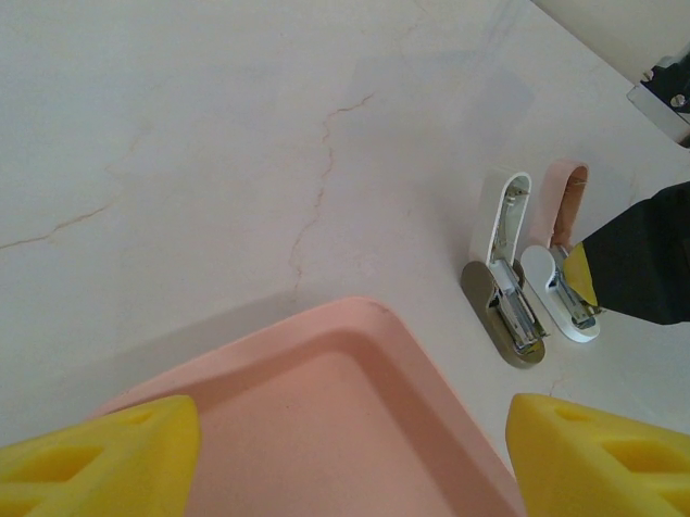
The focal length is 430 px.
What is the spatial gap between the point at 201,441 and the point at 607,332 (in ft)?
0.834

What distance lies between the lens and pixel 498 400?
22.5cm

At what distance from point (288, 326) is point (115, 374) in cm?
7.8

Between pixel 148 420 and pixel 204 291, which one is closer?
pixel 148 420

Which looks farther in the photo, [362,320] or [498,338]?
[498,338]

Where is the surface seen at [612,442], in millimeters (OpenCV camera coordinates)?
(44, 30, 69)

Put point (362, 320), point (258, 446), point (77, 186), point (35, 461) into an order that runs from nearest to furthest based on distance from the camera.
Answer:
point (35, 461) < point (258, 446) < point (362, 320) < point (77, 186)

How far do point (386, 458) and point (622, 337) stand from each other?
190 millimetres

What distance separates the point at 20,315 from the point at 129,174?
0.096 m

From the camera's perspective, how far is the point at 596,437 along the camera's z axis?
0.069 metres

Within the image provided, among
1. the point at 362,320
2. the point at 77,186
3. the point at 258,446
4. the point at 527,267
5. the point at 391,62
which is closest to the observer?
the point at 258,446

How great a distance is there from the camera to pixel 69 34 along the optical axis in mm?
296

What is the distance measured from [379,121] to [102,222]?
0.216 meters

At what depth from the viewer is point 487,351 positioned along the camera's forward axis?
24.1 cm

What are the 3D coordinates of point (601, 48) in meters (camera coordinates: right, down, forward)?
(0.369, -0.303, 0.607)

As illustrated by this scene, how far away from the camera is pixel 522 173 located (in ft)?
0.734

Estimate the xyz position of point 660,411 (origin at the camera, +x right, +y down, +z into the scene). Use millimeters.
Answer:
(188, 91, 252)

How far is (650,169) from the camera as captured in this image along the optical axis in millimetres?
426

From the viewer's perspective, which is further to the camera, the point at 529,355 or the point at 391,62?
the point at 391,62

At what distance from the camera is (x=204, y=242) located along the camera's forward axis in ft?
0.756

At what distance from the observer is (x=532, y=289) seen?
28.0cm

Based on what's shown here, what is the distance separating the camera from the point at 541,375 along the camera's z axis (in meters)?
0.242

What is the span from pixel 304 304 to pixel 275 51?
0.240 meters
